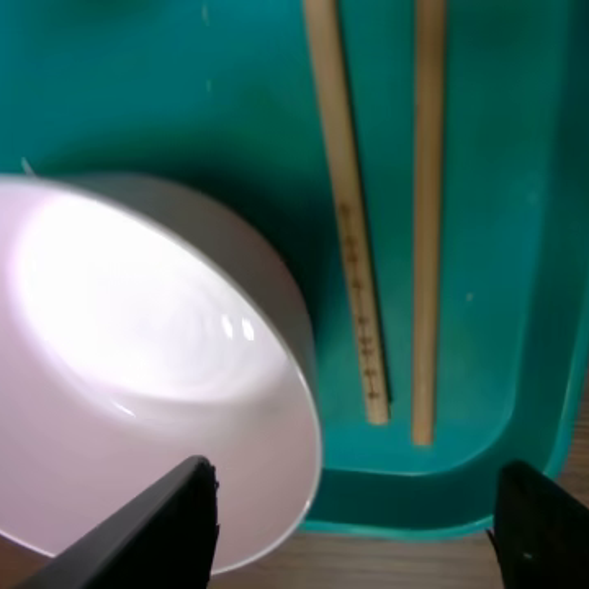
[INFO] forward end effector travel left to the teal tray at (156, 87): 2.9 in.
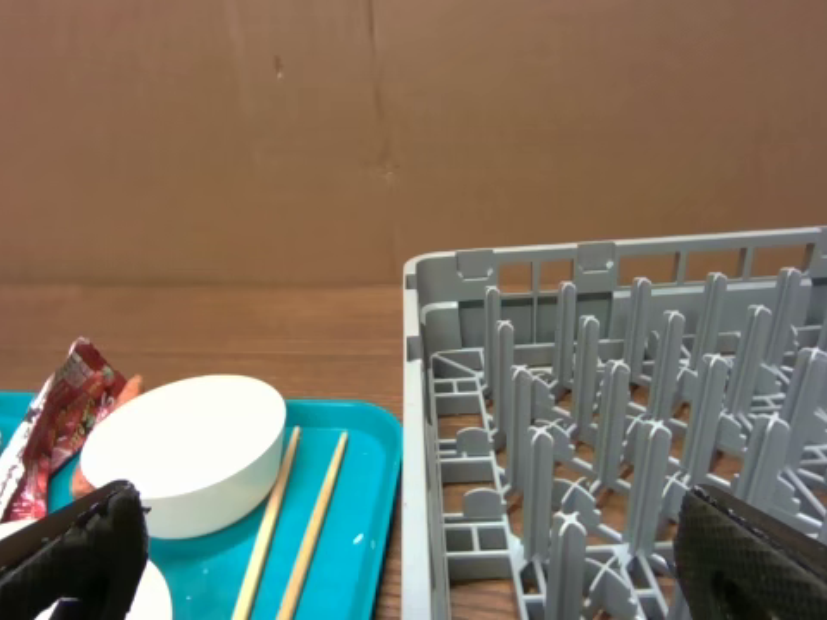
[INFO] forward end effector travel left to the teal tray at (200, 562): 5.9 in.
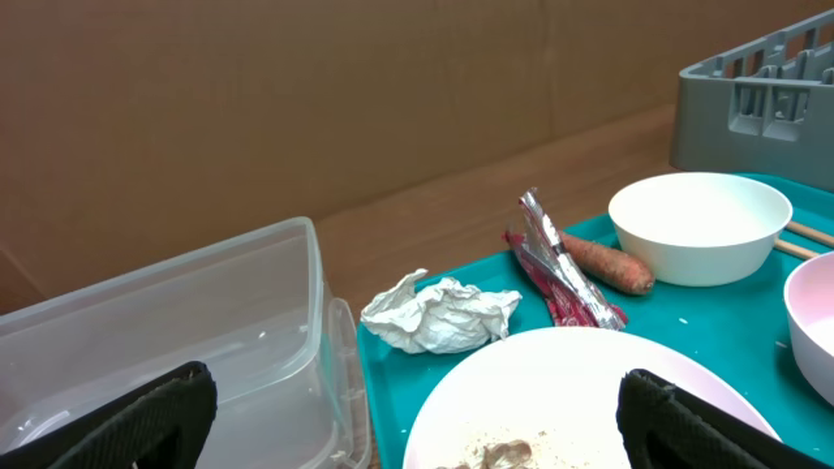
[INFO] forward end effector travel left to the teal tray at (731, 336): 5.8 in.
